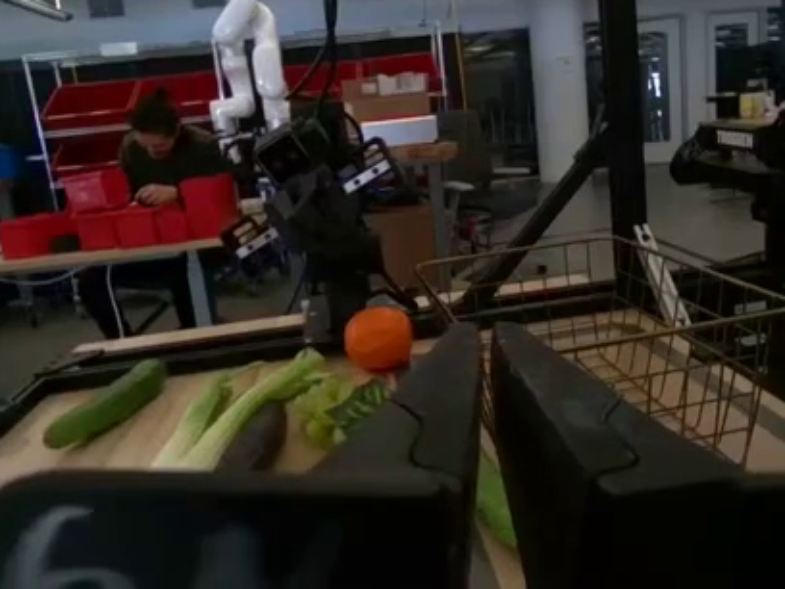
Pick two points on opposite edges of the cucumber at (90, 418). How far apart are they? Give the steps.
Physical size: about 14.4 cm
Endpoints: (48, 448), (164, 369)
Size in pixels = sqrt((164 - 48)^2 + (448 - 369)^2) = 140 px
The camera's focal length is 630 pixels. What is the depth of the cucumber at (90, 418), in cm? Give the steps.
Depth = focal length * physical size / size in pixels = 630 * 14.4 / 140 = 64.8 cm
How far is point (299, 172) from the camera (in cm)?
61.2
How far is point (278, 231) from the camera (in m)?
0.59
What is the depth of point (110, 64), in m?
4.81
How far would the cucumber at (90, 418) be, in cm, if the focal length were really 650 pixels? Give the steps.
Depth = focal length * physical size / size in pixels = 650 * 14.4 / 140 = 66.9 cm
